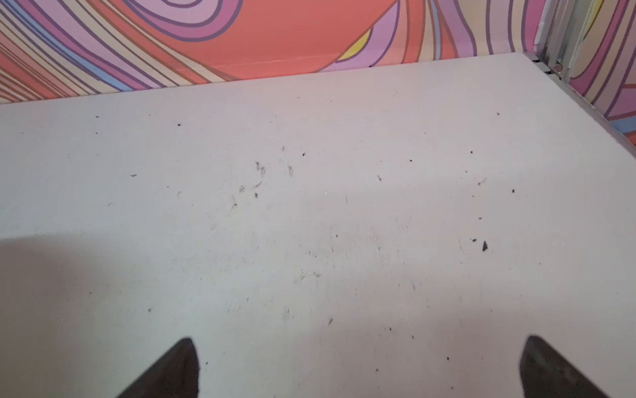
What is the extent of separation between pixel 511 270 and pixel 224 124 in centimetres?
27.7

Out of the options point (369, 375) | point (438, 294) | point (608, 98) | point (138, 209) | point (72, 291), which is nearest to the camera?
point (369, 375)

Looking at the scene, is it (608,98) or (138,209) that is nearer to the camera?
(138,209)

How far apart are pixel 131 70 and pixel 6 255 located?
0.838 feet

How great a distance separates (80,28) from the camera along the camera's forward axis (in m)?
0.410

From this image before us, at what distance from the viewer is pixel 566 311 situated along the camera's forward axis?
0.589ft

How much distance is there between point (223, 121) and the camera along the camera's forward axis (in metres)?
0.351

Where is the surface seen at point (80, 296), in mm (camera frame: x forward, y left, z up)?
(235, 143, -54)

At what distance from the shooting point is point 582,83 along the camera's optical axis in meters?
0.375

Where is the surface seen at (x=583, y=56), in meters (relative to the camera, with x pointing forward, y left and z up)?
(0.368, -0.326, 0.162)

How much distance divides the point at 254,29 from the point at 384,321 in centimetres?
34.8

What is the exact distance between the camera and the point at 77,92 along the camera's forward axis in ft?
1.511

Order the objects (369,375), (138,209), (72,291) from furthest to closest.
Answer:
1. (138,209)
2. (72,291)
3. (369,375)

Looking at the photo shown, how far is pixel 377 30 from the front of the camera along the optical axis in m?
0.399

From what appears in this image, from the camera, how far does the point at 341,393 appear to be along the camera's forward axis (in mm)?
175

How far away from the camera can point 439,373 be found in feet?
0.564

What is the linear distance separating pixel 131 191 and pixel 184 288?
0.113 meters

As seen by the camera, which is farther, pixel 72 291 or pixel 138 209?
pixel 138 209

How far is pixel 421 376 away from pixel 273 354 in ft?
0.252

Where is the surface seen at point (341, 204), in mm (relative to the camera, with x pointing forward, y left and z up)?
(255, -19, -3)

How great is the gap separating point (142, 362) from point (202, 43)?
340 millimetres

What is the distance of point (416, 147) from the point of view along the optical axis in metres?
0.287

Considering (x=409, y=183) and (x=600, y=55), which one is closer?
(x=409, y=183)
